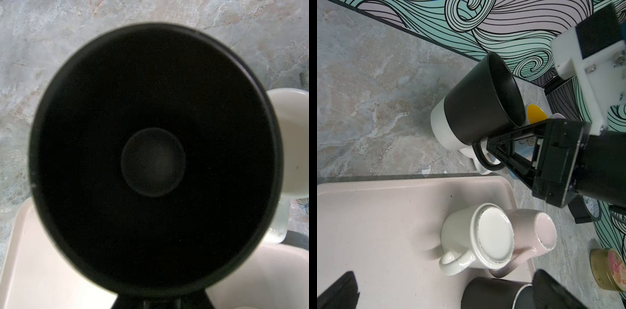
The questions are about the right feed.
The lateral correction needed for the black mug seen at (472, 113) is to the right.
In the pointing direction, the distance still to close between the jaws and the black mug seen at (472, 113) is 0.165 metres.
